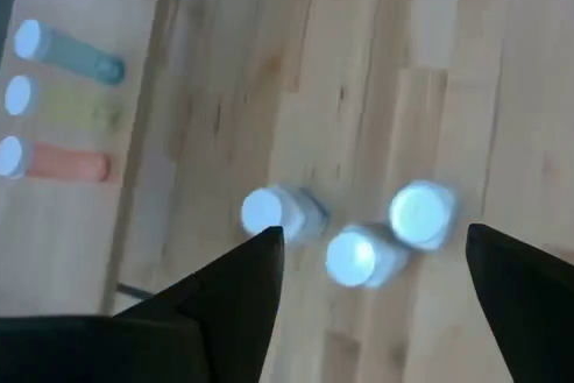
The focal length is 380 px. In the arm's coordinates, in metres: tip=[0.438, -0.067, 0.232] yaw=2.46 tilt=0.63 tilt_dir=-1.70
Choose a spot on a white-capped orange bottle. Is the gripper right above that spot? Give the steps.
White-capped orange bottle: at (22, 157)
Where the gripper would land: (441, 243)
Gap right in the picture ≈ -0.238 m
Gap up in the picture ≈ 0.054 m
Picture right, in the arm's axes = (cos(yaw), sin(yaw)) = (cos(2.46), sin(2.46)) = (-0.777, 0.630)
Picture up, in the arm's axes = (-sin(yaw), cos(yaw)) = (-0.630, -0.777)
Move = gap right × picture right + gap up × picture up = -0.238 × (-0.777, 0.630) + 0.054 × (-0.630, -0.777) = (0.151, -0.192) m
Goal = tip + move = (0.438, -0.067) + (0.151, -0.192) = (0.589, -0.259) m
Distance to move = √(0.151² + (-0.192)²) = 0.244 m
Lined up (within 0.02 m)? 0.244 ≥ 0.02, so no
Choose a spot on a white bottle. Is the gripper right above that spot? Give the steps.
White bottle: at (366, 259)
Where the gripper would land: (441, 243)
Gap right in the picture ≈ -0.053 m
Gap up in the picture ≈ -0.011 m
Picture right, in the arm's axes = (cos(yaw), sin(yaw)) = (cos(2.46), sin(2.46)) = (-0.777, 0.630)
Picture up, in the arm's axes = (-sin(yaw), cos(yaw)) = (-0.630, -0.777)
Move = gap right × picture right + gap up × picture up = -0.053 × (-0.777, 0.630) + (-0.011) × (-0.630, -0.777) = (0.048, -0.025) m
Goal = tip + move = (0.438, -0.067) + (0.048, -0.025) = (0.486, -0.092) m
Distance to move = √(0.048² + (-0.025)²) = 0.054 m
Lined up (within 0.02 m)? 0.054 ≥ 0.02, so no
